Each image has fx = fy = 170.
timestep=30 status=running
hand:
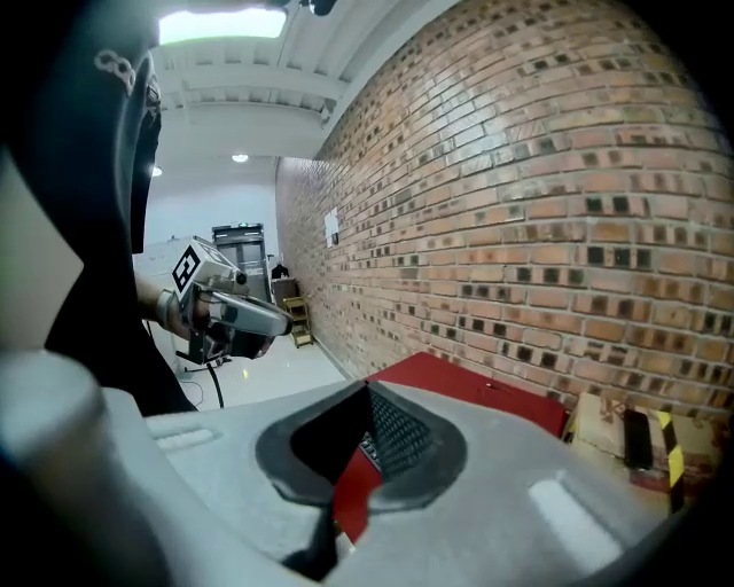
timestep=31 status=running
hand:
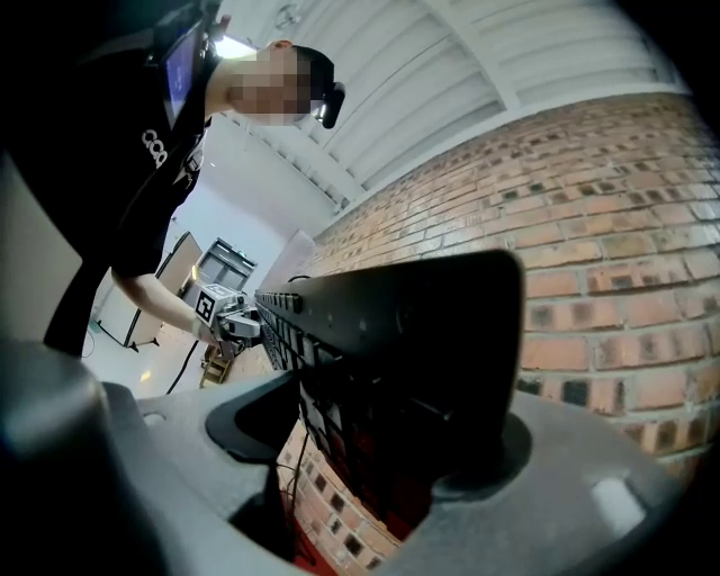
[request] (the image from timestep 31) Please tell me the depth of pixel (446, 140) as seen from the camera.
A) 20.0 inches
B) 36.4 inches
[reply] B)
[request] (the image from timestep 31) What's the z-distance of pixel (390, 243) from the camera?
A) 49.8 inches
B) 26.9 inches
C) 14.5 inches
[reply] B)
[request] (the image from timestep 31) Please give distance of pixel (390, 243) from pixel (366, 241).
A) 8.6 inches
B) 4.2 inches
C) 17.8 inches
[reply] A)
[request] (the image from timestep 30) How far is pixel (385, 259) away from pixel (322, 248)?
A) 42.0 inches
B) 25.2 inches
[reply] A)
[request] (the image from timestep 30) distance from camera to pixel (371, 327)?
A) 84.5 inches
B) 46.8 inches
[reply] B)
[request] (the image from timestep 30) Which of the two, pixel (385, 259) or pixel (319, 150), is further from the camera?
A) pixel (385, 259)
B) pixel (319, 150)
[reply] B)
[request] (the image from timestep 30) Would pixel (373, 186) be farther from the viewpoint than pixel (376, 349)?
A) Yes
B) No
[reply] B)
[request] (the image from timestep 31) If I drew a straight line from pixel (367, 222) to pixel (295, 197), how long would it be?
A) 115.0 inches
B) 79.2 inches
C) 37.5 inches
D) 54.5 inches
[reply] D)
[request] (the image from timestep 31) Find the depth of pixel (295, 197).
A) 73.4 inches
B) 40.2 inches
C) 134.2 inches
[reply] A)
